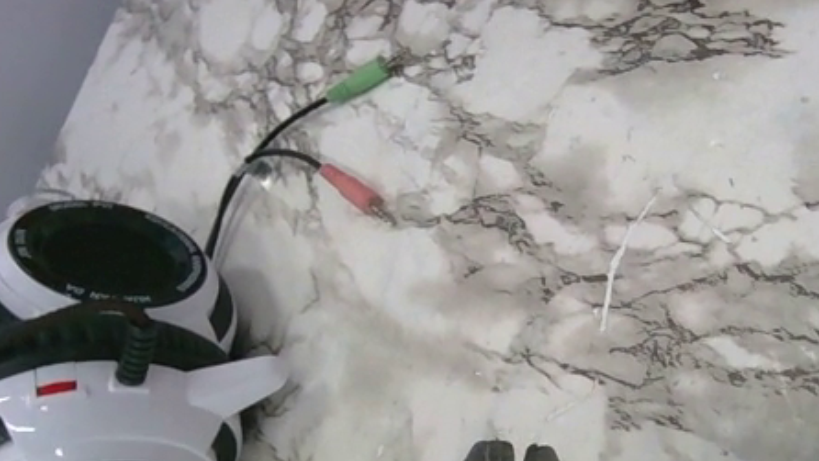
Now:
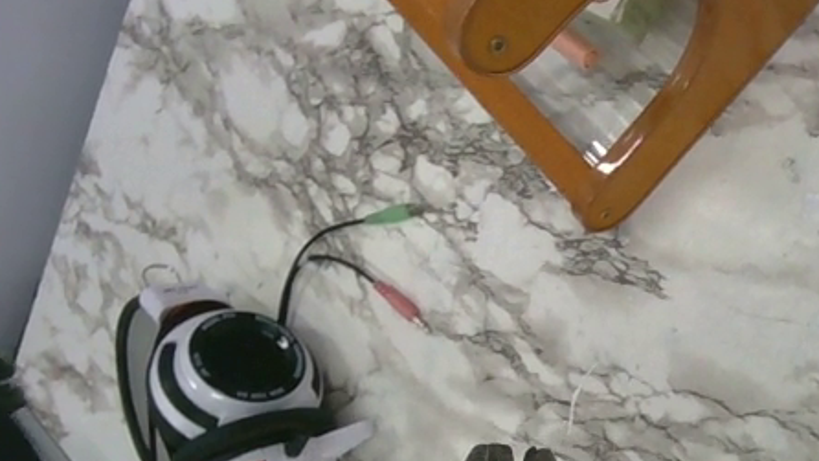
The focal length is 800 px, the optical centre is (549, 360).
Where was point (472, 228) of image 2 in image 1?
[468, 63]
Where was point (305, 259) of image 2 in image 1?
[246, 171]
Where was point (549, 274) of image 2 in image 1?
[580, 85]
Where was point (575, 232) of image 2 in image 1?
[623, 12]
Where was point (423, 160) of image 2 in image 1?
[411, 4]
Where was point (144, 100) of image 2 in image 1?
[123, 66]
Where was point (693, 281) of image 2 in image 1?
out of view
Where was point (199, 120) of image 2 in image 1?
[170, 64]
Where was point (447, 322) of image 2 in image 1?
[418, 204]
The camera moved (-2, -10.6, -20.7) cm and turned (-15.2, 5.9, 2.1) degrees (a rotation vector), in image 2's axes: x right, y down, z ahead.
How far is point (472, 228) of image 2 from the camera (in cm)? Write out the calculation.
Same point in image 1: (468, 63)
Lens distortion: small
Corrected for the turn = (468, 63) rotated by (15.2, -5.9, -2.1) degrees = (347, -215)
Disparity in y = -215 - 228 = -443 px
Pixels from centre = -215 - 360 = -575 px
Depth = (focal length · move down - pixels from centre · move ahead) / disparity = (800 · (-10.6) - (-575) · (-20.7)) / (-443) = (-8480 - 11902.5) / (-443) = -20382.5 / (-443) = 46.0 cm
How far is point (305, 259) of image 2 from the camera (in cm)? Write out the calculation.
Same point in image 1: (246, 171)
Lens distortion: small
Corrected for the turn = (246, 171) rotated by (15.2, -5.9, -2.1) degrees = (95, -76)
Disparity in y = -76 - 259 = -335 px
Pixels from centre = -76 - 360 = -436 px
Depth = (focal length · move down - pixels from centre · move ahead) / disparity = (800 · (-10.6) - (-436) · (-20.7)) / (-335) = (-8480 - 9025.2) / (-335) = -17505.2 / (-335) = 52.3 cm
